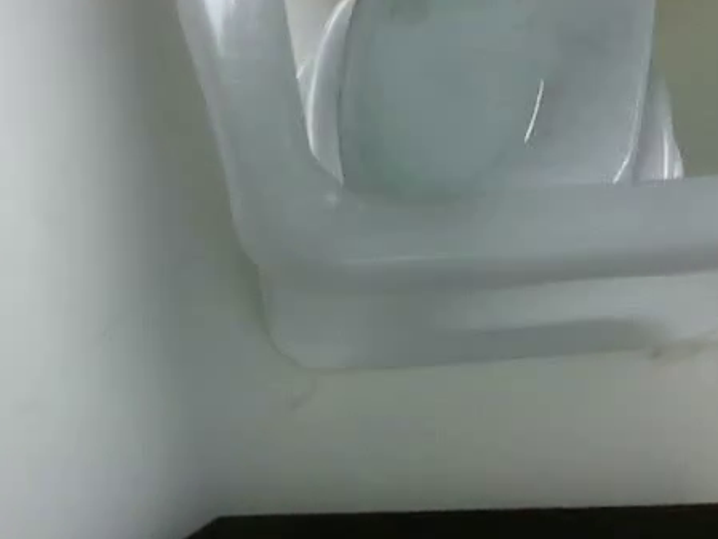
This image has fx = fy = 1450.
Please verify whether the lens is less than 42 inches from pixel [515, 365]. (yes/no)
Yes.
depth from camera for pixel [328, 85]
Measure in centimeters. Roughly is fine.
51 centimeters.
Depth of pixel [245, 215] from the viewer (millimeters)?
360 millimeters.
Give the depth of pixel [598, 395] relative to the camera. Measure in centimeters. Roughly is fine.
51 centimeters.
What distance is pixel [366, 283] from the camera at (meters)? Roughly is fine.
0.36 meters.
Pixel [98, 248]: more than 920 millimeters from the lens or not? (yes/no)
No.
